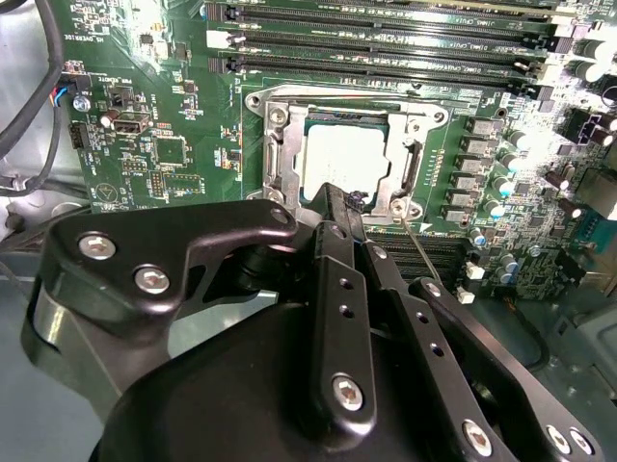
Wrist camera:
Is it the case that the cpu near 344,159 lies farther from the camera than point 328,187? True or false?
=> True.
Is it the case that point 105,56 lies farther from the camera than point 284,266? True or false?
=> True.
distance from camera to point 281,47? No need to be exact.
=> 175 millimeters.
